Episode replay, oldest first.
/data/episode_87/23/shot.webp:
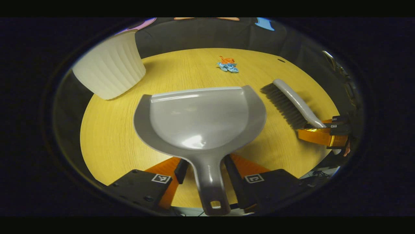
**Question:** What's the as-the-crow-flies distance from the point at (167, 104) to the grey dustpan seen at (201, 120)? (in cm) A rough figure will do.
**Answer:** Estimated: 7 centimeters.

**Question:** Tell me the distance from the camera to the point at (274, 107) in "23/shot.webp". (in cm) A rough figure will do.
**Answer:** Approximately 21 centimeters.

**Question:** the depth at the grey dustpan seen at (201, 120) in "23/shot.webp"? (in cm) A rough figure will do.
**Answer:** I'd estimate 17 centimeters.

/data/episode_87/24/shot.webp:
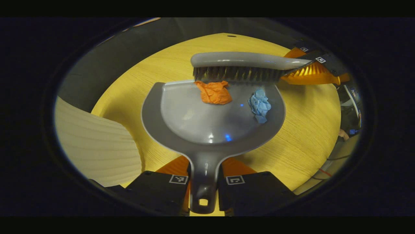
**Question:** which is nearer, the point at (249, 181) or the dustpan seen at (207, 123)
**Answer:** Pretty sure it's the point at (249, 181).

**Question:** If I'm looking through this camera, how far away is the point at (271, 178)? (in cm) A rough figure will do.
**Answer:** It's roughly 6 centimeters from the lens.

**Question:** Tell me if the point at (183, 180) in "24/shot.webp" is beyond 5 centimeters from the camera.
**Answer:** Yes

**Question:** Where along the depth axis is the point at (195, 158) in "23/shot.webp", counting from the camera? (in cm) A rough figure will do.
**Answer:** Estimated at 12 centimeters.

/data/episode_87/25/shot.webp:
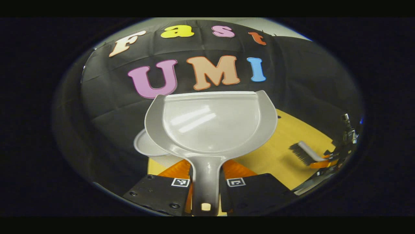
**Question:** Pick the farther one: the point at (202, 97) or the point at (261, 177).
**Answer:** It would be the point at (202, 97).

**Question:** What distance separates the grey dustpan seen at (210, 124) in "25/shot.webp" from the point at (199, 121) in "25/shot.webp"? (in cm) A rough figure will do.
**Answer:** 2 centimeters or so.

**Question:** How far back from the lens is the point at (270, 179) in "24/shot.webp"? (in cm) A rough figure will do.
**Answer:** I'd estimate 6 centimeters.

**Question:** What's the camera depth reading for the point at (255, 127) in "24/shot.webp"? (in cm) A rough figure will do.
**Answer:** The point at (255, 127) in "24/shot.webp" sits about 15 centimeters away.

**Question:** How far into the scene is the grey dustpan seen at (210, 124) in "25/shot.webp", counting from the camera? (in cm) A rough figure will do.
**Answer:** Estimated at 17 centimeters.

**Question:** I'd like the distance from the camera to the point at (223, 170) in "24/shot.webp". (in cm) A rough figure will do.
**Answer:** The depth is 9 centimeters.

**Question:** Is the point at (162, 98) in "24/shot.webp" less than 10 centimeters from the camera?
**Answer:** No

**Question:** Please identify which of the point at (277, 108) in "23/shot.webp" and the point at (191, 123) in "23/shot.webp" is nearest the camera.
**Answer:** The point at (191, 123) in "23/shot.webp", by the look of it.

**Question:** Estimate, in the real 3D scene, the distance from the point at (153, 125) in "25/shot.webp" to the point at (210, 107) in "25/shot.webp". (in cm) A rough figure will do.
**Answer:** Around 10 centimeters, point to point.

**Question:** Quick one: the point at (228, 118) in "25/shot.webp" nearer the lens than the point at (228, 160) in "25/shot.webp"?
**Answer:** No

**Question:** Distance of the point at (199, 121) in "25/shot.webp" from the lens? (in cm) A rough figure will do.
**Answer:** About 17 centimeters from the camera.

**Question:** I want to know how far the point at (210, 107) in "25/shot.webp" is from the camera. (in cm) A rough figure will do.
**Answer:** The depth is 18 centimeters.

